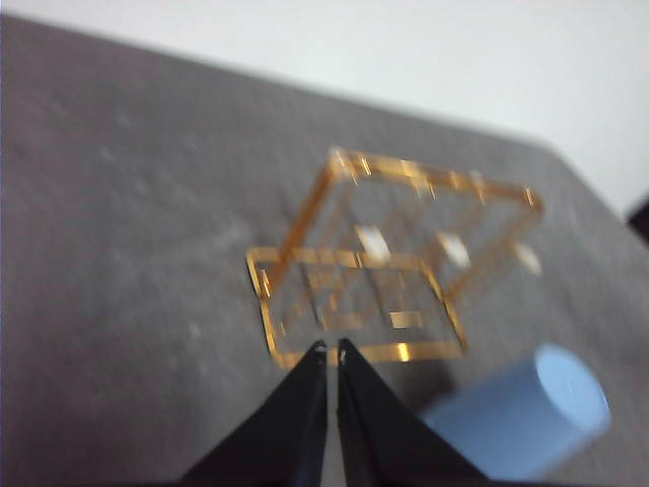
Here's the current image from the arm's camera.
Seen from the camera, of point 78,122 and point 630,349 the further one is point 630,349.
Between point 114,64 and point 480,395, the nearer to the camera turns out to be point 480,395.
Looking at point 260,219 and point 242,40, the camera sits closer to point 260,219.
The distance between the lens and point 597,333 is 641 mm.
